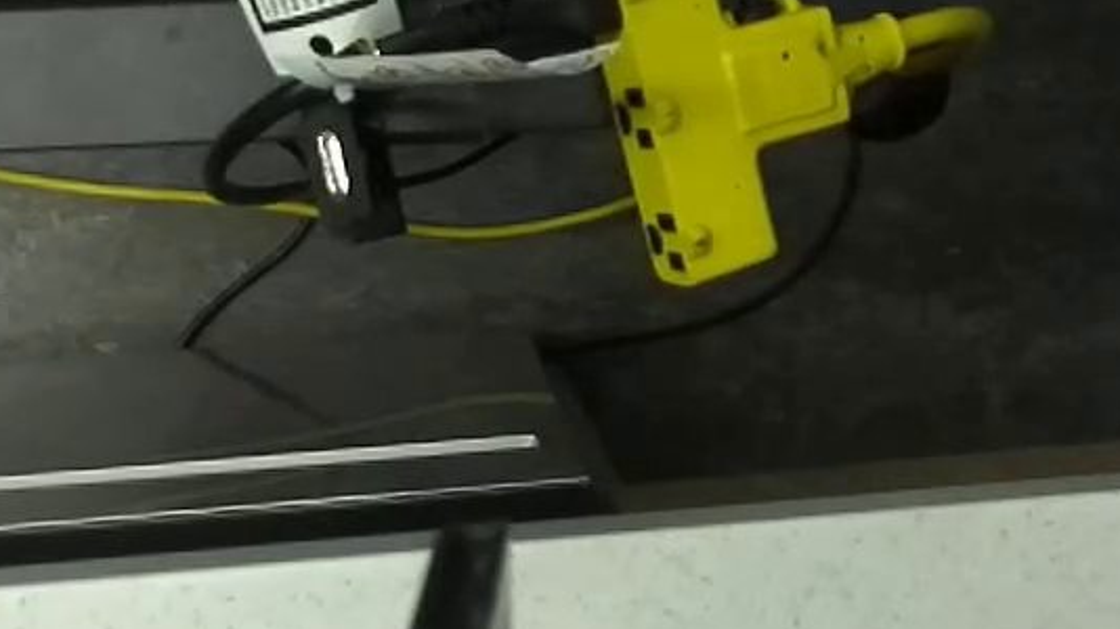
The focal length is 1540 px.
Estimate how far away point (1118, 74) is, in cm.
135.8
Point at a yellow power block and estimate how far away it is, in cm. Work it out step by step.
Location: (720, 82)
Opposite edges: (615, 121), (909, 45)
Size in pixels = sqrt((909 - 615)**2 + (121 - 45)**2) = 304 px
Real size ~ 10.4 cm
Depth = focal length * real size / size in pixels = 1540 * 10.4 / 304 = 52.7 cm
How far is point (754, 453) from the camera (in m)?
1.379
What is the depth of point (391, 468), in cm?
58.0
